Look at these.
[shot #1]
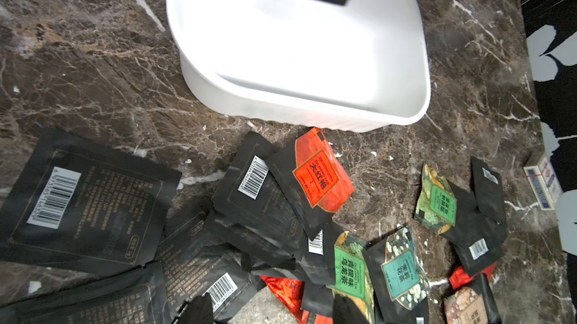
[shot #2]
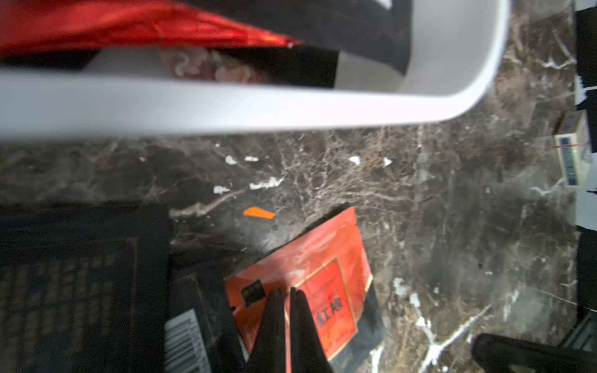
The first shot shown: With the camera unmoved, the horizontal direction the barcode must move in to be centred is right.
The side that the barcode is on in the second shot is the left.
